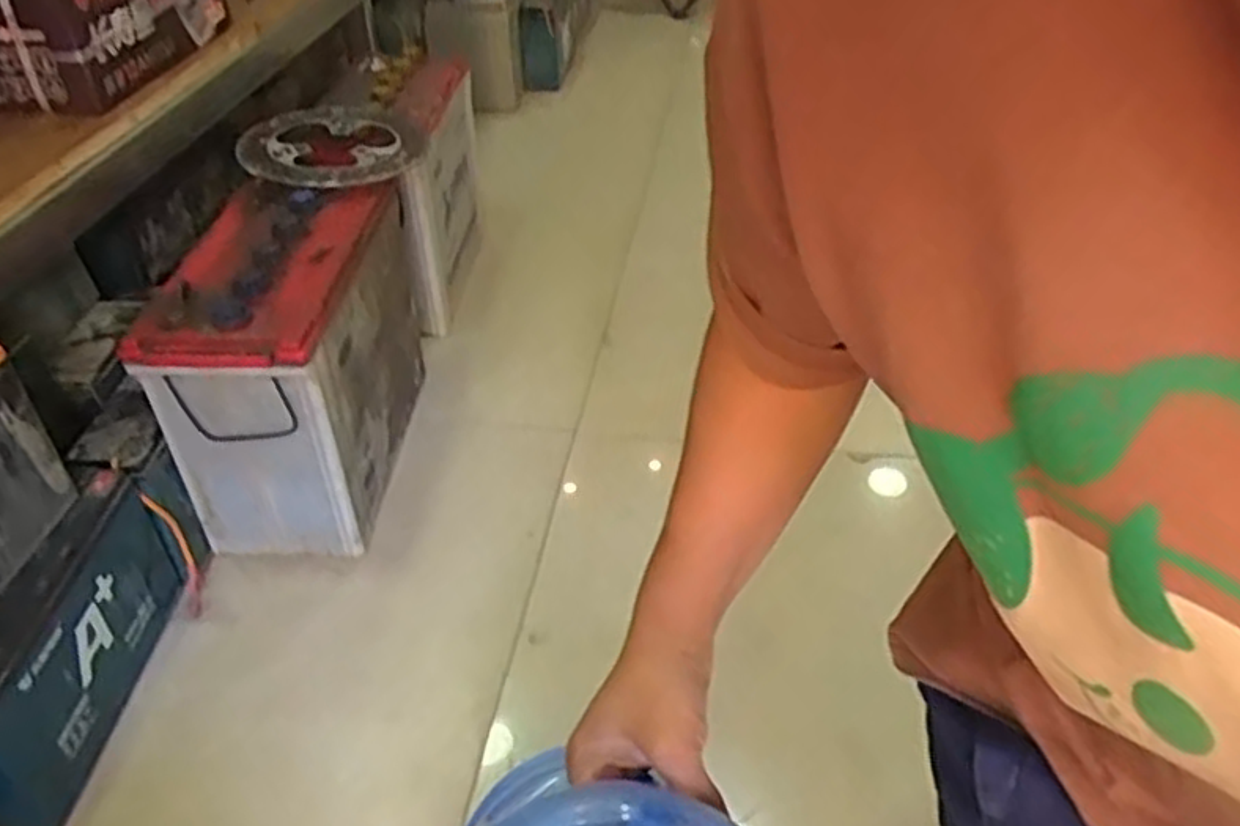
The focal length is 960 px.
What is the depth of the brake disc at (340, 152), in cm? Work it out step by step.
Edges: (235, 147), (422, 147)
Physical size ≈ 21.8 cm
Size in pixels = 422 − 235 = 187 px
Distance from the camera = focal length × physical size / size in pixels = 960 × 21.8 / 187 = 111.9 cm
